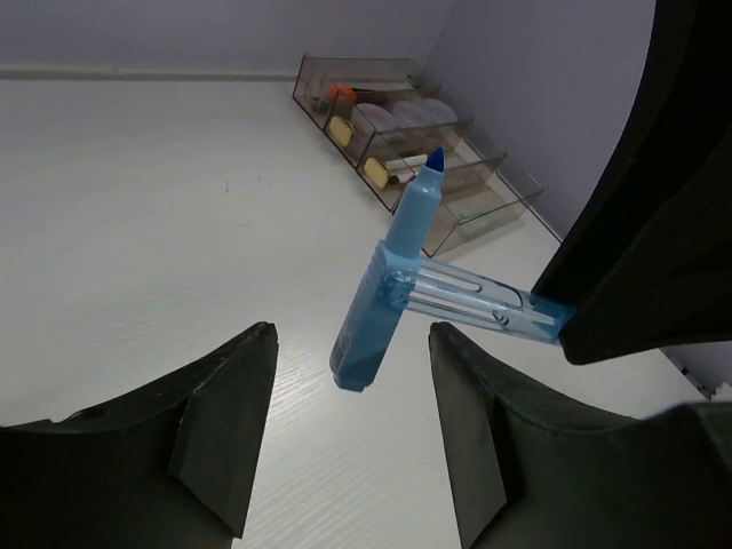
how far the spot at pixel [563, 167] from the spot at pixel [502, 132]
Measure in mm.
125 millimetres
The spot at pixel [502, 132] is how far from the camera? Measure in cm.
77.1 centimetres
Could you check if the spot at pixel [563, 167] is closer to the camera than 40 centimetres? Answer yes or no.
no
